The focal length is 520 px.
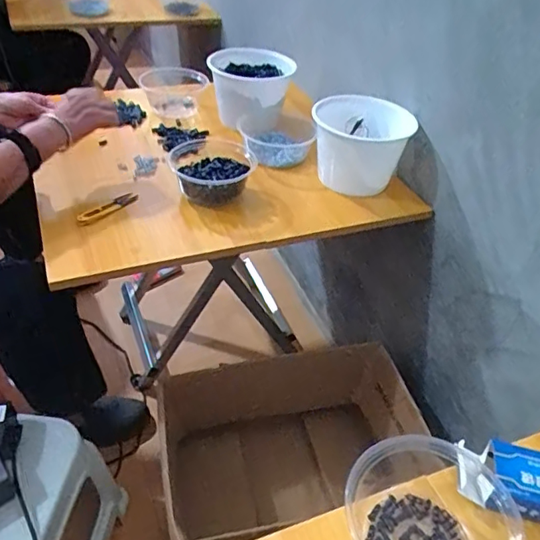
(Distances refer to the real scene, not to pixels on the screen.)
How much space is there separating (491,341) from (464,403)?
144 millimetres

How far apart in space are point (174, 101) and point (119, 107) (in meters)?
0.120

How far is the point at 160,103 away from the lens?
3.758 ft

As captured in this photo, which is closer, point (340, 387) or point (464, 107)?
point (464, 107)

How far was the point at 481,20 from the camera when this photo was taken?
696 millimetres

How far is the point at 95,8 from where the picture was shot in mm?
1476

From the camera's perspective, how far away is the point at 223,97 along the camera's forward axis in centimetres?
106.2

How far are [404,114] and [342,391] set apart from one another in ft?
1.736

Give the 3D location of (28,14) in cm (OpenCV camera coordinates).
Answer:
(-70.7, -75.0, 153.8)

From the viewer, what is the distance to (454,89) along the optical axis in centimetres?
77.8

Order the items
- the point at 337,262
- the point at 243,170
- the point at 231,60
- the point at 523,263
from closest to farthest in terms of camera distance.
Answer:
the point at 523,263
the point at 243,170
the point at 231,60
the point at 337,262

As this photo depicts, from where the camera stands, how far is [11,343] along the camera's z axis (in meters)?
0.880

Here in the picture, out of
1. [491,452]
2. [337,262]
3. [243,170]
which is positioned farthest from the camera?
[337,262]

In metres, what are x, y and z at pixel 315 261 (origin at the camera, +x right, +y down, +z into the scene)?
(0.116, -0.021, 1.335)

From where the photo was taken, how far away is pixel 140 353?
1372mm

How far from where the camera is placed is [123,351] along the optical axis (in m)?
1.359

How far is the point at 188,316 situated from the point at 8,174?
455 millimetres

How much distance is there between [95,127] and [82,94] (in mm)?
133

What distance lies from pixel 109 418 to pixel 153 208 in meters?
0.438

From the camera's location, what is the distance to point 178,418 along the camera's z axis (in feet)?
3.305

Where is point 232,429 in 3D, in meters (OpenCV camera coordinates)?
(-0.074, 0.314, 1.032)

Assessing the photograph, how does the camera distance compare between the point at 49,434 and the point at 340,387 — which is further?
the point at 340,387

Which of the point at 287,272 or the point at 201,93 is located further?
the point at 287,272
